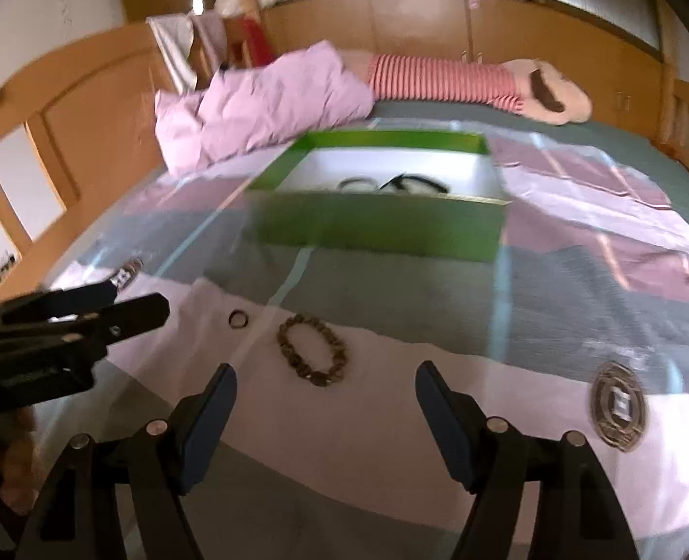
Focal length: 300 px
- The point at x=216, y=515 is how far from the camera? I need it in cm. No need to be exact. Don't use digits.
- Fourteen centimetres.
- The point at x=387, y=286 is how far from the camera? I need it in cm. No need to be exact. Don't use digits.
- Twenty-eight centimetres.
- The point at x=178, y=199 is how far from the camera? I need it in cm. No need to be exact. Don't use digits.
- Fifty centimetres.
